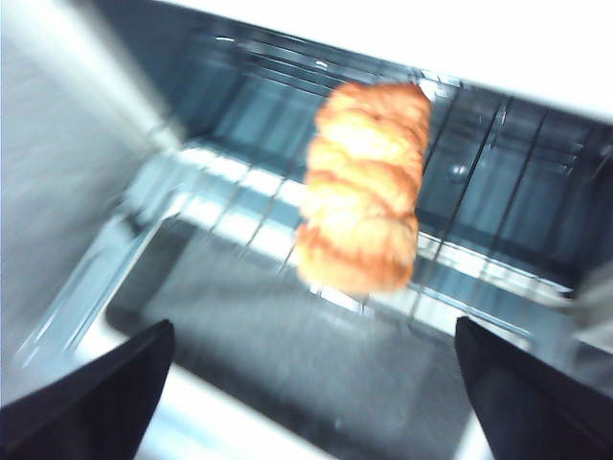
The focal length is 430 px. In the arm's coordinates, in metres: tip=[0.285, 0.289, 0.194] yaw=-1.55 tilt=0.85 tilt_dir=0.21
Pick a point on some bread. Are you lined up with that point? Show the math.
Bread: at (356, 241)
Going straight down, the gripper lands at: (369, 391)
Offset right in the image ≈ 0.008 m (measured in the arm's xy plane; from this camera angle, the point appears left of the landing spot)
Offset up in the image ≈ 0.047 m
Image right, in the arm's axes = (cos(yaw), sin(yaw)) = (cos(-1.55), sin(-1.55)) = (0.021, -1.000)
Image up, in the arm's axes = (-sin(yaw), cos(yaw)) = (1.000, 0.021)
Move = offset right × image right + offset up × image up = 0.008 × (0.021, -1.000) + 0.047 × (1.000, 0.021) = (0.047, -0.007) m
Goal = tip + move = (0.285, 0.289) + (0.047, -0.007) = (0.332, 0.282) m
Distance to move = √(0.047² + (-0.007)²) = 0.048 m
Lined up (within 0.02 m)? 0.048 ≥ 0.02, so no
